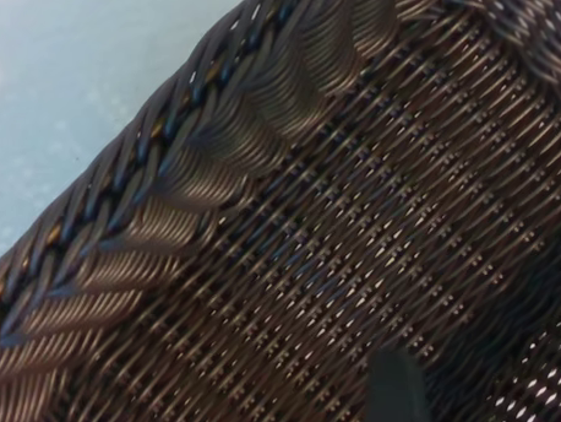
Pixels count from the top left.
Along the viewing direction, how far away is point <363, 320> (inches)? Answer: Roughly 10.8 inches
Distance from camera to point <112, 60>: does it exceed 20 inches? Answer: No
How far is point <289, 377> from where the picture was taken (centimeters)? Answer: Roughly 27.6 centimeters
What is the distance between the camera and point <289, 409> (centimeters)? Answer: Roughly 27.8 centimeters
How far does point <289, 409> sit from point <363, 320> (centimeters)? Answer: Roughly 4.9 centimeters
